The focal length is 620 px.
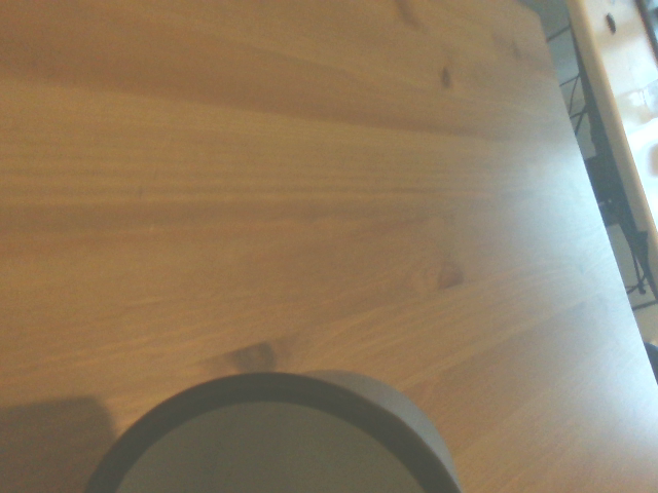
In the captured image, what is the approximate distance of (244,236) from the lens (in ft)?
0.90

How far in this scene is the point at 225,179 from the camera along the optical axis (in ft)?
0.91

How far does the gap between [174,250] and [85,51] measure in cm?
8.4

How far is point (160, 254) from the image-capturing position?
0.24m

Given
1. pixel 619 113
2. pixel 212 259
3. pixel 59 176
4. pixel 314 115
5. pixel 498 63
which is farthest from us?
pixel 619 113

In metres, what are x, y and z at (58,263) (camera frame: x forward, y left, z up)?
(0.208, 0.089, -0.006)

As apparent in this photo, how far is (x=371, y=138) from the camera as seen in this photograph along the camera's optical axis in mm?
384

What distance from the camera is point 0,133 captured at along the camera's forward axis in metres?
0.21

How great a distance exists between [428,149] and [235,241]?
212mm

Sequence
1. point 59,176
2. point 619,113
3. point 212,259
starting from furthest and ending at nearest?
point 619,113
point 212,259
point 59,176

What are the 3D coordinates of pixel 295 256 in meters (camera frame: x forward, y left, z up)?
(0.295, 0.016, -0.005)

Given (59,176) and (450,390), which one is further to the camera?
(450,390)

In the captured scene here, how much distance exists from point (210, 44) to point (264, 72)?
3.4 centimetres

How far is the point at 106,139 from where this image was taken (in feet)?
0.78

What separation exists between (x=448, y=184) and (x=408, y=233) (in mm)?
83

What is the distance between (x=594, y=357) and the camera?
20.73 inches

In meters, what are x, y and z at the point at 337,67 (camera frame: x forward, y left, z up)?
(0.381, -0.005, 0.109)

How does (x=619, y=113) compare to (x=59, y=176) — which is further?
(x=619, y=113)

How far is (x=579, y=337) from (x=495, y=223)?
12.9 cm

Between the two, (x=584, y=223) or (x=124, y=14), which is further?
(x=584, y=223)

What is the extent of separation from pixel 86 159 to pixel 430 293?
0.22 meters

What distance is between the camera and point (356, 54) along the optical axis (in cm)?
40.3

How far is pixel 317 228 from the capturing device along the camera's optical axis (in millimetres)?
314
